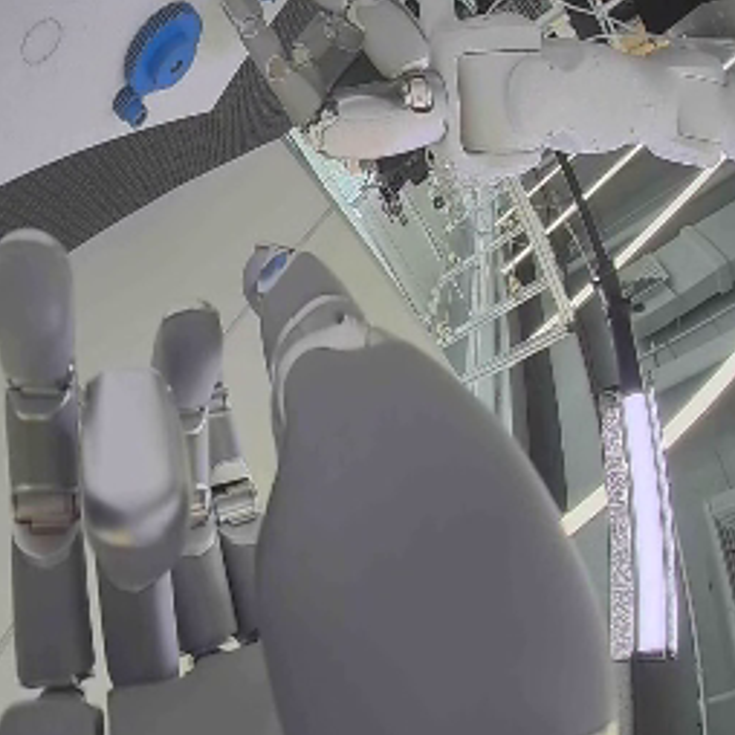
Given the spot at [180, 96] and the gear at [160, 44], the farther one from the lens is the spot at [180, 96].
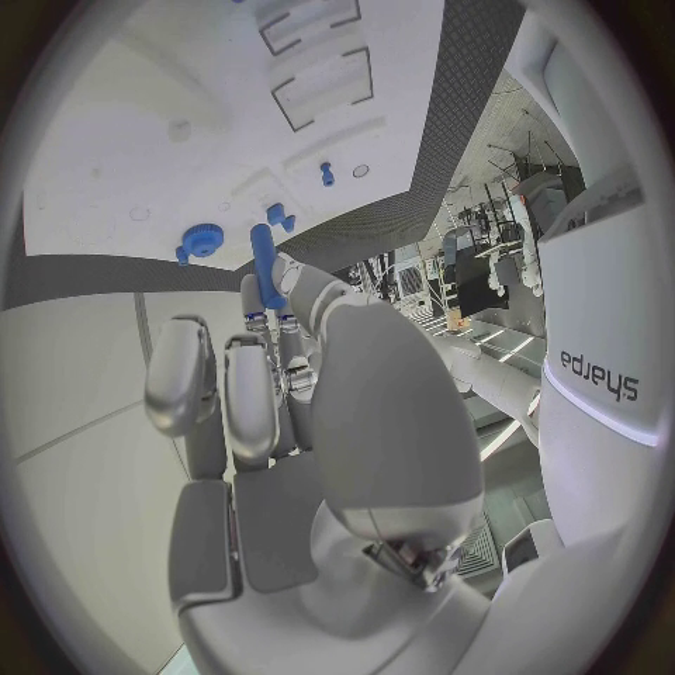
Given the spot at [236, 169] and the spot at [208, 260], the farther one from the lens is the spot at [208, 260].
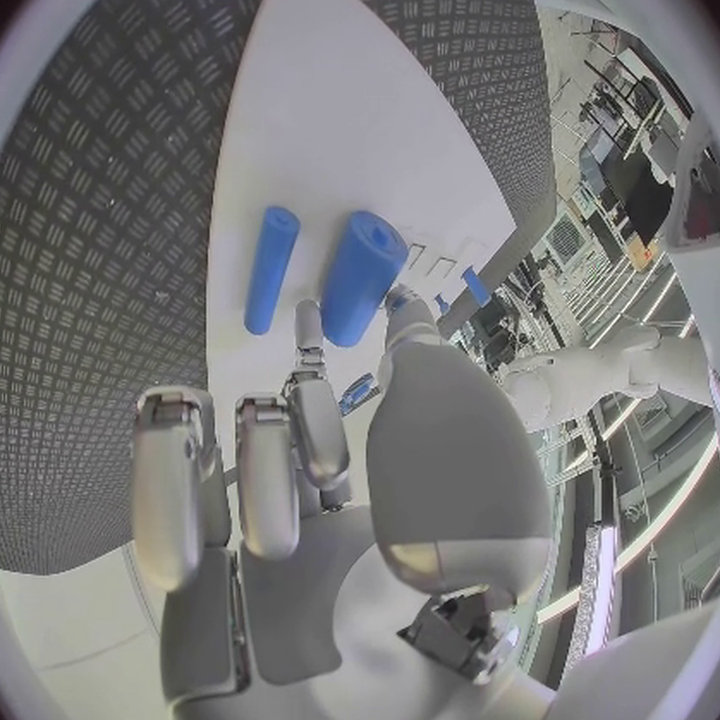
Given the thin blue rod at [272, 265] and the thick blue cylinder at [363, 275], the farther one from the lens is the thick blue cylinder.
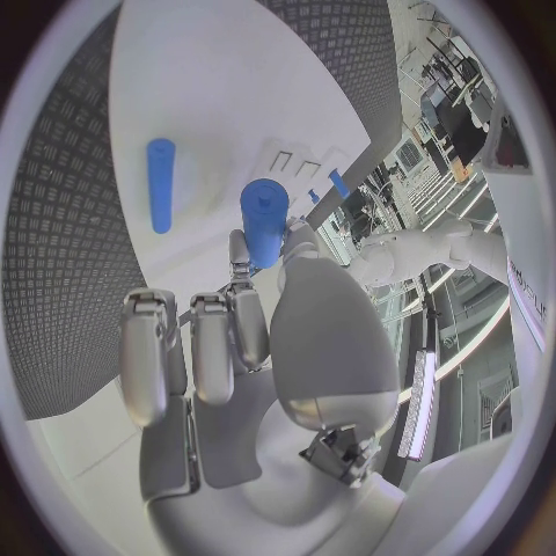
Given the loose blue peg at [160, 184] and the spot at [314, 143], the farther one from the lens is the spot at [314, 143].
